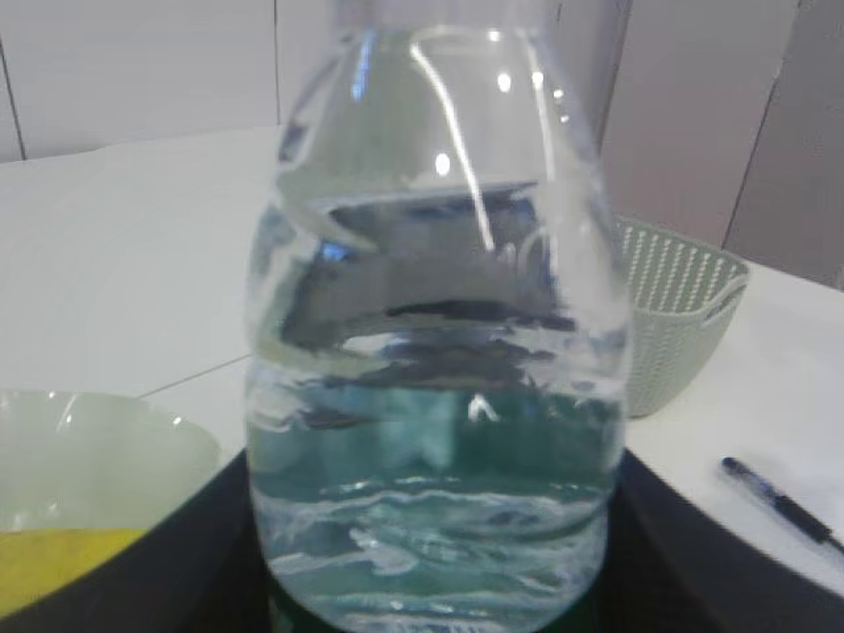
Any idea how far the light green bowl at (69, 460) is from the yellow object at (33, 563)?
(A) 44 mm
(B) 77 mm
B
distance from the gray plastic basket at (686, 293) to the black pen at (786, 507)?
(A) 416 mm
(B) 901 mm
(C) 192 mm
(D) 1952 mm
C
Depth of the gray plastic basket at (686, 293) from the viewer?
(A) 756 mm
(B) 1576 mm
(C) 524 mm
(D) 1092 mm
C
